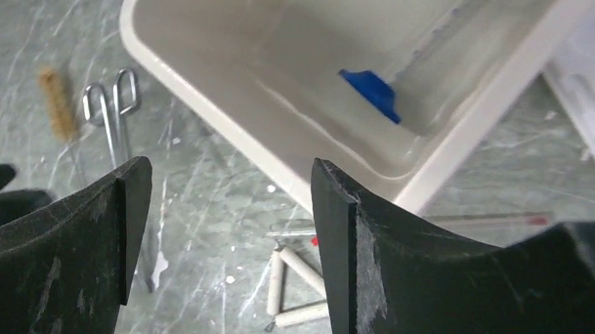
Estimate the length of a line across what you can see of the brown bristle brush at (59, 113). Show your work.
Real size ≈ 12.8 cm
Opposite edges: (46, 66), (77, 171)
Apparent size = √((77 - 46)² + (171 - 66)²) = 109 px
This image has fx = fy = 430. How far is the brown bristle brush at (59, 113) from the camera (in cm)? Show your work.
Distance = focal length × real size / apparent size = 430 × 12.8 / 109 = 50.5 cm
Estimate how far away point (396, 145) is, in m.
0.329
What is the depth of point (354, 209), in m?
0.094
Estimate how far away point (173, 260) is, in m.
0.421
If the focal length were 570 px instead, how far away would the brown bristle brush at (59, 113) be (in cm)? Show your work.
Distance = focal length × real size / apparent size = 570 × 12.8 / 109 = 66.9 cm
